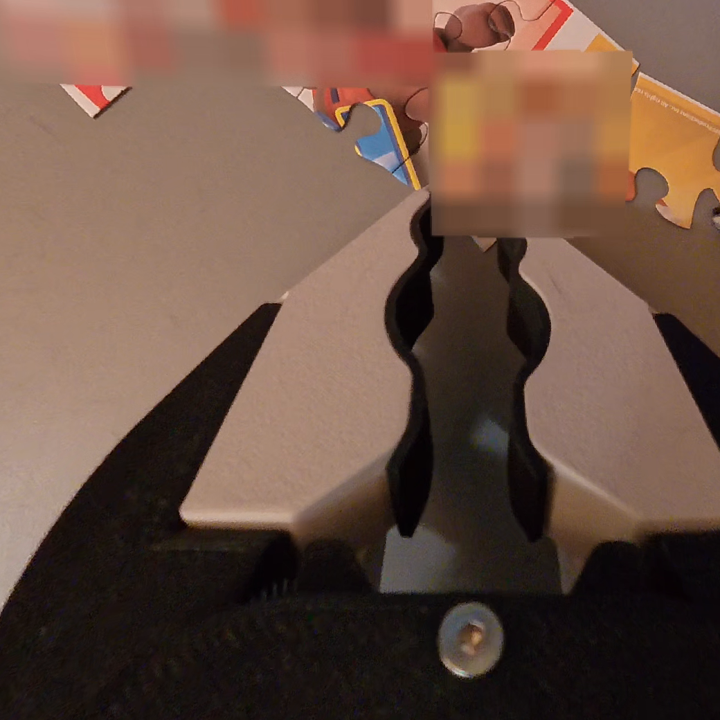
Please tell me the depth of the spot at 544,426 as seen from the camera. 7.4 cm.
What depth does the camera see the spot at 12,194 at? 15.2 cm.
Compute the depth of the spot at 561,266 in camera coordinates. 9.9 cm.
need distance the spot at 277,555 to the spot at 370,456 1.4 cm.
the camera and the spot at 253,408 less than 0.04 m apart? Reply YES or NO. NO.
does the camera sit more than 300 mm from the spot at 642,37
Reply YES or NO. NO.
